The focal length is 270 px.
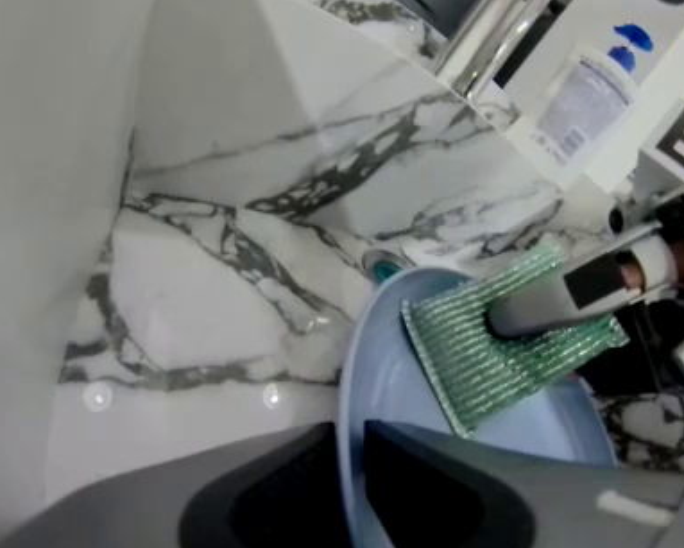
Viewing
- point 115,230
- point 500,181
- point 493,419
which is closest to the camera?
point 115,230

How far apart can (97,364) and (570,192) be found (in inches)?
16.05

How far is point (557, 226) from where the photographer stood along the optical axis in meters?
0.27

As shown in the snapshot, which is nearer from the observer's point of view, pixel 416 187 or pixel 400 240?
pixel 416 187

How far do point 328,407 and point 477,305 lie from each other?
109 mm

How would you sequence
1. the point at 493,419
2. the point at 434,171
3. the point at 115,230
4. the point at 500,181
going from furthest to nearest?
the point at 500,181
the point at 434,171
the point at 493,419
the point at 115,230

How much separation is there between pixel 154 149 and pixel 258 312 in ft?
0.38

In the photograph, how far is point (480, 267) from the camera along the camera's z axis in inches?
12.66

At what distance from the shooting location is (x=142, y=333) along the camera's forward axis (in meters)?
0.10

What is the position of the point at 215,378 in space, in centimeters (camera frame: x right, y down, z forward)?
(-5.2, 4.3, 10.0)

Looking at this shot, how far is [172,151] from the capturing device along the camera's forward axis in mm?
138

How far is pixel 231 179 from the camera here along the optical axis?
0.539ft

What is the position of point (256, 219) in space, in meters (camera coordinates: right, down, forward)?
(-0.059, -0.039, 0.182)

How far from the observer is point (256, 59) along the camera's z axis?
0.12 meters

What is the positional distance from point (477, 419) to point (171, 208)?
22.6cm

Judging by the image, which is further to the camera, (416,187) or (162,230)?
(416,187)

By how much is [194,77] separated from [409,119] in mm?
127

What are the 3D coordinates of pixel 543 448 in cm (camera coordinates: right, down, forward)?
(15.3, 12.9, 15.1)

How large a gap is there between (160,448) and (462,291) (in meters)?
0.18

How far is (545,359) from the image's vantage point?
0.13m

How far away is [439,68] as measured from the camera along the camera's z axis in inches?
6.70

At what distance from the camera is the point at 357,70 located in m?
0.13

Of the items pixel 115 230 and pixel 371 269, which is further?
pixel 371 269
